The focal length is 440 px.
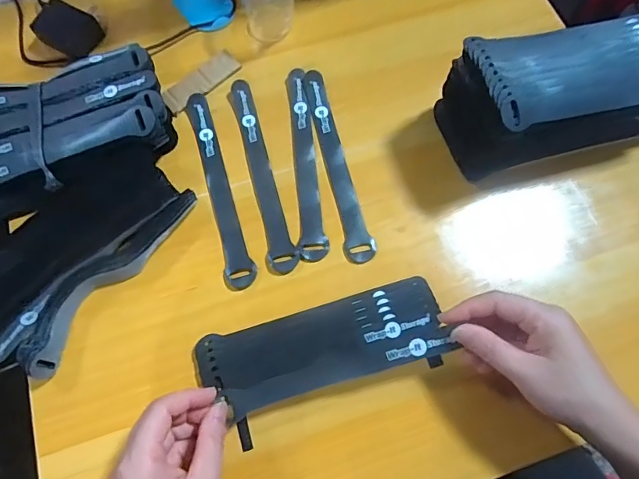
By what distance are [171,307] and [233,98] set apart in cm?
22.1

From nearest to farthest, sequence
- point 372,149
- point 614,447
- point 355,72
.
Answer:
point 614,447 < point 372,149 < point 355,72

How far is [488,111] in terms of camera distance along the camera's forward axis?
0.35 meters

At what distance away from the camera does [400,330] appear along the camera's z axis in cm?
36.8

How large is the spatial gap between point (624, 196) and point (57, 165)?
0.54m

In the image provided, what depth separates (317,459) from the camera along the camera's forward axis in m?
0.34

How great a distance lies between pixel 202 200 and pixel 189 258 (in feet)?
0.19

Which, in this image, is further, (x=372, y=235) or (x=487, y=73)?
(x=372, y=235)

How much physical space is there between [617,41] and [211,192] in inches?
15.26

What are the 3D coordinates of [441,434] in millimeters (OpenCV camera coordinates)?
(91, 147, 335)

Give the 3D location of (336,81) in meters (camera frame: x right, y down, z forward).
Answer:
(0.018, -0.169, 0.468)

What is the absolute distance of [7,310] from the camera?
0.34 meters

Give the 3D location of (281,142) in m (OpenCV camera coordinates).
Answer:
(-0.038, -0.096, 0.436)

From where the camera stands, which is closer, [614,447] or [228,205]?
[614,447]

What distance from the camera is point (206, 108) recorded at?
44.6 cm

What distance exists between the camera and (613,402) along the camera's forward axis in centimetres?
28.8

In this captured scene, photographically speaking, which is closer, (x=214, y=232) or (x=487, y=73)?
(x=487, y=73)

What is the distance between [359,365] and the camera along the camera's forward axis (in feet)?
1.17

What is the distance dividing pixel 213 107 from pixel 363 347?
0.28 meters

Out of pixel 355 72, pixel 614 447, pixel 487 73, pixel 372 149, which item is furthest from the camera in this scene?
pixel 355 72

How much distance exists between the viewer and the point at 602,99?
370 millimetres

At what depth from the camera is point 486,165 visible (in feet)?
1.28
